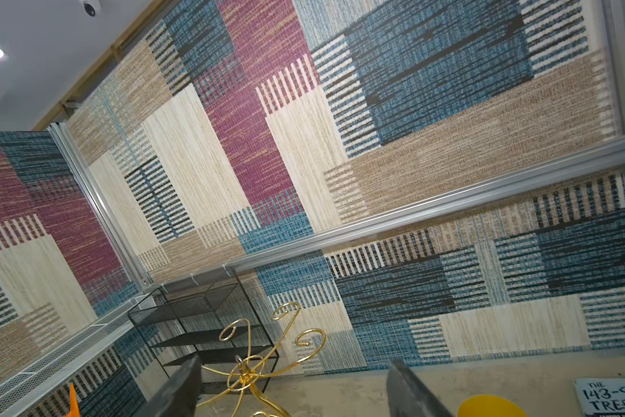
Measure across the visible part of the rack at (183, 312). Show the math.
Physical span: about 37.5 cm
Opposite edges: (152, 353), (250, 300)
Span in pixels = sqrt((250 - 152)^2 + (353 - 300)^2) = 111 px
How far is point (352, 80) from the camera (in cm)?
52.8
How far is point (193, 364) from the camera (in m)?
0.090
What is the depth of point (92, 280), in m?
0.797
